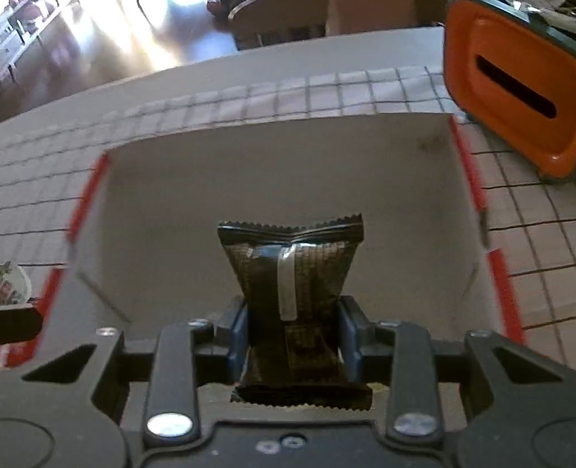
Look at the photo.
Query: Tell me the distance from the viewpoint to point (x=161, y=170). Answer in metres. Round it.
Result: 0.32 metres.
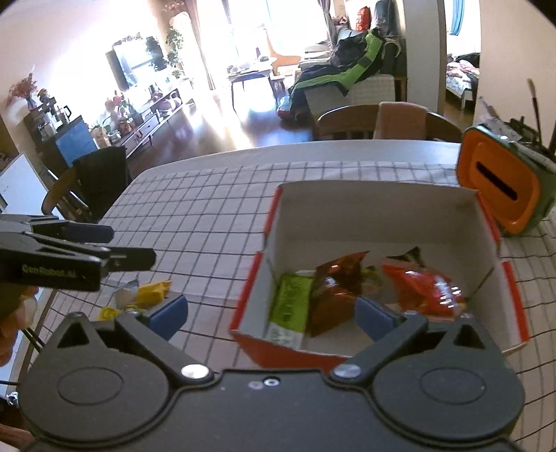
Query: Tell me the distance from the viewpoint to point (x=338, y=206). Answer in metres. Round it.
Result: 0.34 metres.
